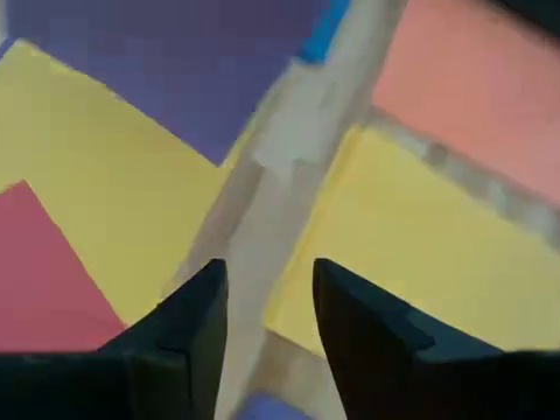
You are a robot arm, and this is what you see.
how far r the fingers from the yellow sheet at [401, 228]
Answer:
12.9 inches
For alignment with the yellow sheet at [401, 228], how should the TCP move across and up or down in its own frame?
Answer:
right: 6.2 inches, down: 3.7 inches
